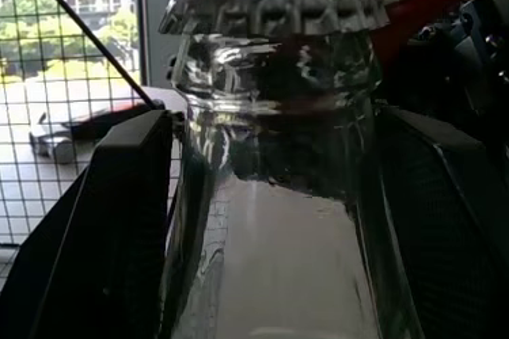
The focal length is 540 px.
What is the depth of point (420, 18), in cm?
10.9
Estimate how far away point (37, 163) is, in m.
0.475
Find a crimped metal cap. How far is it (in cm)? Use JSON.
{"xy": [289, 3], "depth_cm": 7.5}
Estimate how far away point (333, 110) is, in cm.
7.9
